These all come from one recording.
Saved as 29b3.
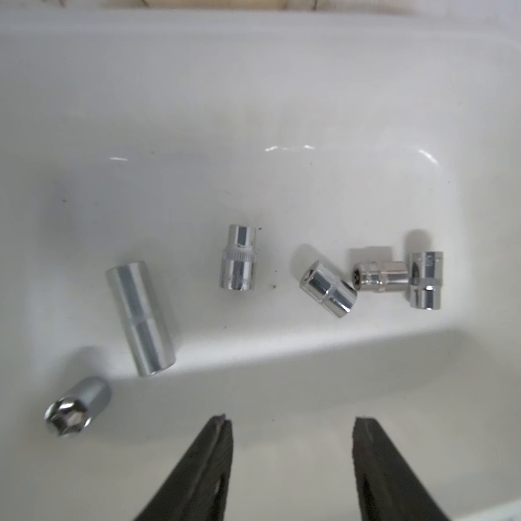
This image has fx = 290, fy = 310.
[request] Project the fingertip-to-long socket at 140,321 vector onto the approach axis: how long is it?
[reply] 4.6 centimeters
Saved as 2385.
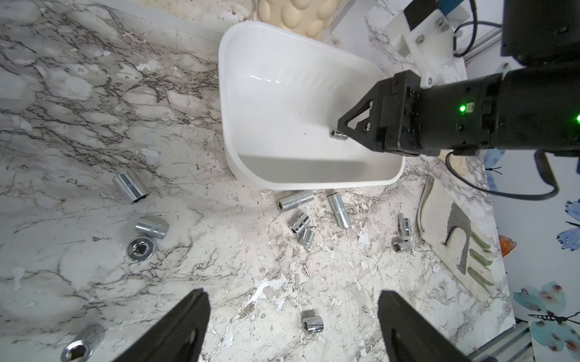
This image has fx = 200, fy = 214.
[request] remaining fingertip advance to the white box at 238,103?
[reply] 20.5 centimeters
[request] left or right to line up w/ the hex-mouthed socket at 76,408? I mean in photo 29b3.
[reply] Left
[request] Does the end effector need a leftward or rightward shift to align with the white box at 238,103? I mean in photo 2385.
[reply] Left
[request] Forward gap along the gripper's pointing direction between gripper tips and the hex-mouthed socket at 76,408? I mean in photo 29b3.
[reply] 2.7 centimeters
